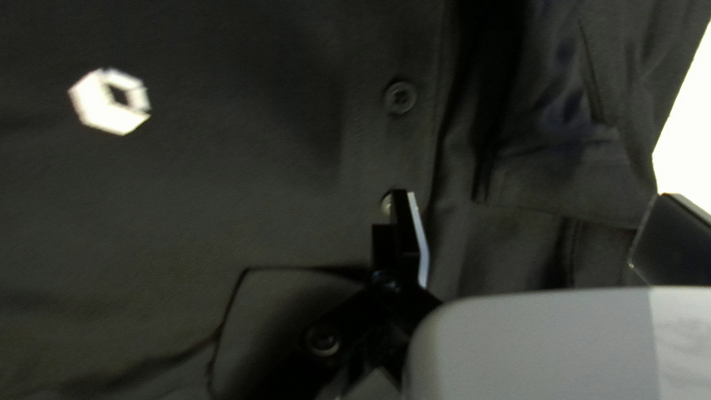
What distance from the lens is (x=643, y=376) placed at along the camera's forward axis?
2.43 inches

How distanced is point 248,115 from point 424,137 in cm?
7.0

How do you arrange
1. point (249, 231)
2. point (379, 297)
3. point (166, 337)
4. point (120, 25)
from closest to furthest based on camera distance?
point (379, 297) < point (120, 25) < point (249, 231) < point (166, 337)

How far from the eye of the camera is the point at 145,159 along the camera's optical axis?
0.470 ft

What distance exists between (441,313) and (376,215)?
0.107 metres

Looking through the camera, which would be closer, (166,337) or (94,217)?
(94,217)

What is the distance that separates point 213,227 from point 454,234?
10.6cm

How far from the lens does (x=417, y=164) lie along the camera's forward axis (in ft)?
0.559

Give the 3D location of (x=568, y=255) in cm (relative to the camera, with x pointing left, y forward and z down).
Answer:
(-10.7, 20.1, 2.3)

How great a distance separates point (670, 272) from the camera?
5.10 inches

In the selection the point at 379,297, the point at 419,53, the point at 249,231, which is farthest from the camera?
the point at 249,231

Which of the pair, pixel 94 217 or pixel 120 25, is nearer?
pixel 120 25

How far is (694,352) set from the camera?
6.5 centimetres

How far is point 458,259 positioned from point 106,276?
15.4 centimetres

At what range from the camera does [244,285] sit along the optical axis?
184 millimetres

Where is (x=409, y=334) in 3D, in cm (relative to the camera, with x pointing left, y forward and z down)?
(-1.2, 8.8, 2.7)

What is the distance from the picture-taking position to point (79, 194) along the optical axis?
144 millimetres

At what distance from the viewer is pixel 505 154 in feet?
0.553

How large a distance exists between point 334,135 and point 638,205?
0.465ft

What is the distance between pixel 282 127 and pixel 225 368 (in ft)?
0.437

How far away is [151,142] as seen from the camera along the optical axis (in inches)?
5.54

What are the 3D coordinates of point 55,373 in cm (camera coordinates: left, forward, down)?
(14.2, 18.8, 7.7)

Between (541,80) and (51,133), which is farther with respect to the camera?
(541,80)
